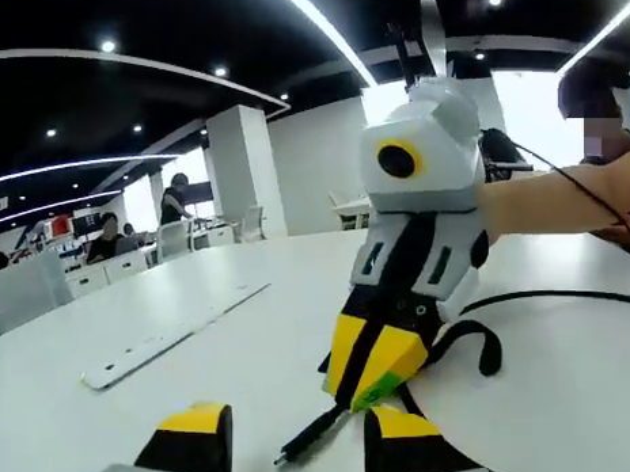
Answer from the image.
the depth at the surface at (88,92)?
237.4cm
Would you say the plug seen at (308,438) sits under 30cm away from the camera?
Yes
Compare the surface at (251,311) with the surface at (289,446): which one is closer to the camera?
The surface at (289,446)
